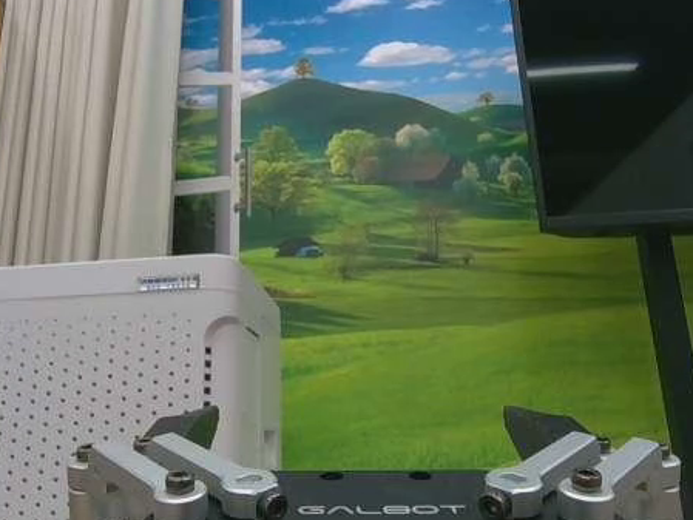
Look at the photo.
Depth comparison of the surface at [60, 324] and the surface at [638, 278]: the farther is the surface at [638, 278].
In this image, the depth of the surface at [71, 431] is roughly 61.2 cm.
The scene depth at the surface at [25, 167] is 115.9 cm.
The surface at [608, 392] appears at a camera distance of 107.2 cm.
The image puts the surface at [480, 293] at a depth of 114.6 cm.
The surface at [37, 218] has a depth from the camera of 112.1 cm.
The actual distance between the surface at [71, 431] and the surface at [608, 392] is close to 87.7 cm.
